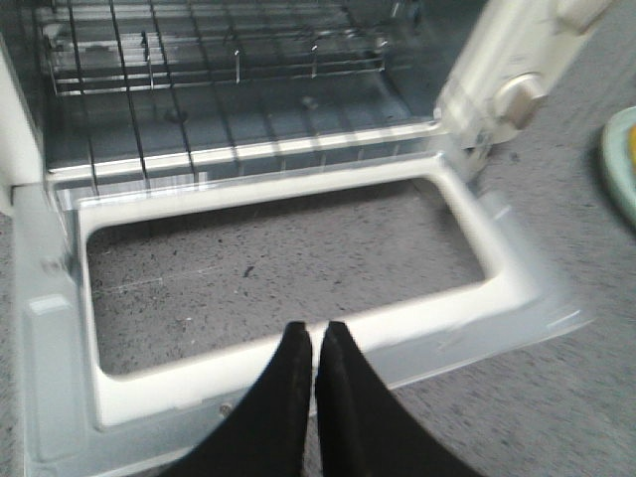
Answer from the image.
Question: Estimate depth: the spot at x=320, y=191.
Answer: The camera is 31.8 centimeters from the spot at x=320, y=191.

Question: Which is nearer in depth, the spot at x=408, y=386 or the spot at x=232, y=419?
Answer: The spot at x=232, y=419 is closer.

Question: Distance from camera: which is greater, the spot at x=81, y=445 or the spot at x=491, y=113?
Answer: The spot at x=491, y=113 is the more distant one.

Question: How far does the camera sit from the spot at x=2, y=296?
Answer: Estimated at 27.2 centimeters.

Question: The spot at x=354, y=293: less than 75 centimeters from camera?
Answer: Yes

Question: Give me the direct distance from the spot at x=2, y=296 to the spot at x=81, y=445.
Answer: They're about 11.3 centimeters apart.

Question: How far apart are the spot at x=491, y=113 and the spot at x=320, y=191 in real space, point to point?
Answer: About 12.8 centimeters.

